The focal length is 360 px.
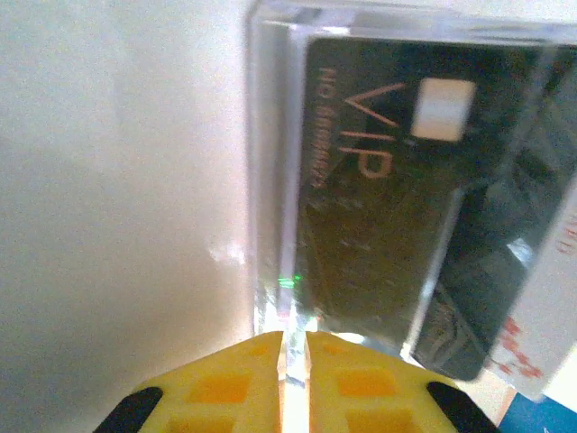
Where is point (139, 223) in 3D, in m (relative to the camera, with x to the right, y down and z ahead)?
(-0.026, 0.001, 0.062)

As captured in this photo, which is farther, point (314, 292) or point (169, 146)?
point (314, 292)

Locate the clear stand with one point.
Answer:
(270, 180)

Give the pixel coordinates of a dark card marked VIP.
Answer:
[378, 198]

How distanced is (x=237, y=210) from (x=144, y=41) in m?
0.039

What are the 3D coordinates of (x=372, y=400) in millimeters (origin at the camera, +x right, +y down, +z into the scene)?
(14, 31, 59)

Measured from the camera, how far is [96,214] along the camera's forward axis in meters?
0.056

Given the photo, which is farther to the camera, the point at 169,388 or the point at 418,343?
the point at 418,343

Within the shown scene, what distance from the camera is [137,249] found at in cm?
6.4

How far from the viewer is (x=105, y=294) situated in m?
0.063

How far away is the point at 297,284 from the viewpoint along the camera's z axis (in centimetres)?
9.3

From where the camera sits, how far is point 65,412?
0.065m

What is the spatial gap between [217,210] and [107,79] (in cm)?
3.3

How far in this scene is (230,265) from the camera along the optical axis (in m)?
0.085

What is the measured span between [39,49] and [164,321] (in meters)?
0.055

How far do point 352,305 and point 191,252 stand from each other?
0.149 feet

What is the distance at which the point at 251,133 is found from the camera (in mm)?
75

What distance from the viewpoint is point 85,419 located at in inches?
2.73

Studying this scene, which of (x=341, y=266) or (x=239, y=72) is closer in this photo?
(x=239, y=72)
